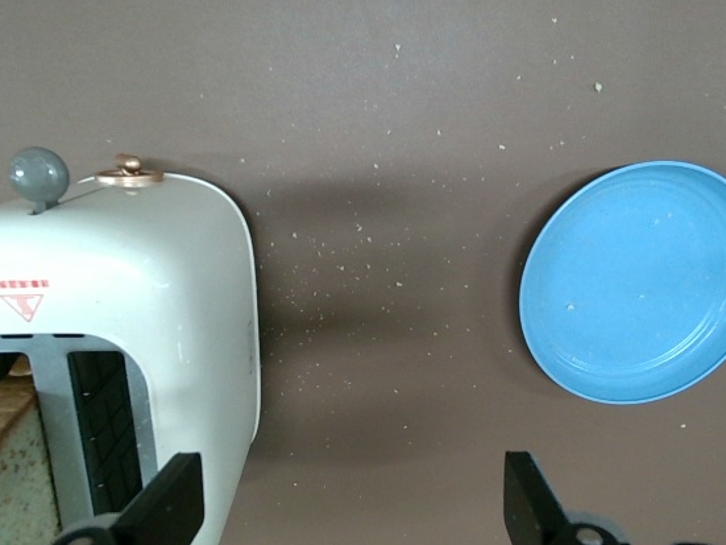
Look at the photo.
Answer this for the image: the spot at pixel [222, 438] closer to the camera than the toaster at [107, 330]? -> no
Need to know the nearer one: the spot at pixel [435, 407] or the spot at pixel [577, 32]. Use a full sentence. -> The spot at pixel [435, 407] and the spot at pixel [577, 32] differ in depth, and the closer of them is the spot at pixel [577, 32].
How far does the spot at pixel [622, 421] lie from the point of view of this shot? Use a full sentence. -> The image puts the spot at pixel [622, 421] at a depth of 44.2 centimeters.
